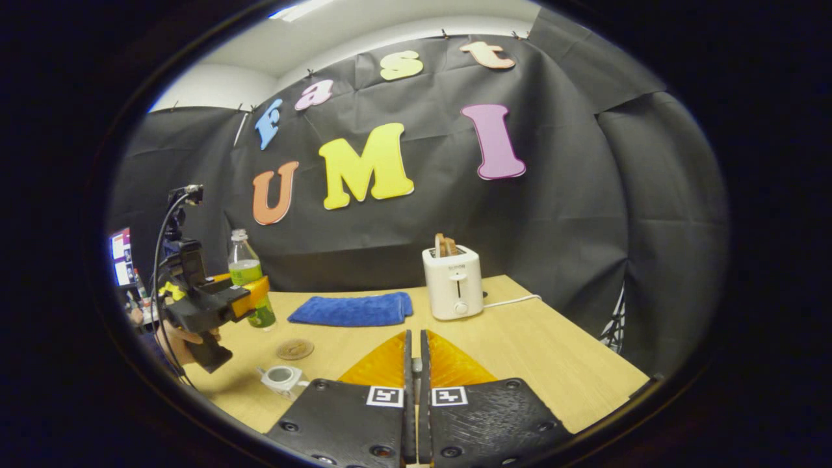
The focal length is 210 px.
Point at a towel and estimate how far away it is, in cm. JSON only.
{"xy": [374, 311], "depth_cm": 51.7}
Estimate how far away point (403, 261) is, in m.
0.679
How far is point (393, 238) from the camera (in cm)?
67.2
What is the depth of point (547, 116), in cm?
47.5
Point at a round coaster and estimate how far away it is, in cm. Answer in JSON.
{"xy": [296, 348], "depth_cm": 34.0}
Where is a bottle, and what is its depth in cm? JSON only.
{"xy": [244, 273], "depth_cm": 21.7}
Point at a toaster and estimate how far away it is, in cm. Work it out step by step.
Location: (452, 272)
Endpoints: (427, 285), (481, 278)
Size in the image = sqrt((481 - 427)^2 + (285 - 278)^2) = 54 px
True size ≈ 11.9 cm
Distance from the camera = focal length * true size / size in the image = 210 * 11.9 / 54 = 46.3 cm
